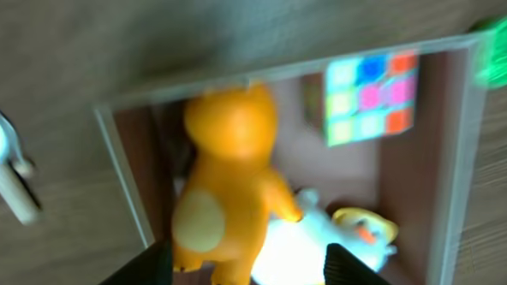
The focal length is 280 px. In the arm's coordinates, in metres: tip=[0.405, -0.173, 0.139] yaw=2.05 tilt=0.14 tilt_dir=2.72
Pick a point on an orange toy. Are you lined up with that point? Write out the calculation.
Orange toy: pixel (236, 189)
Spot straight below the gripper: (233, 161)
Error right in the picture ≈ 0.001 m
Error up in the picture ≈ -0.016 m
Picture right, in the arm's axes = (cos(yaw), sin(yaw)) = (cos(2.05), sin(2.05)) = (-0.461, 0.887)
Picture up, in the arm's axes = (-sin(yaw), cos(yaw)) = (-0.887, -0.461)
Move = error right × picture right + error up × picture up = 0.001 × (-0.461, 0.887) + (-0.016) × (-0.887, -0.461) = (0.014, 0.008) m
New position = tip + move = (0.405, -0.173) + (0.014, 0.008) = (0.419, -0.165) m
Distance to move = √(0.014² + 0.008²) = 0.016 m
Lined up (within 0.02 m)? 0.016 < 0.02, so yes
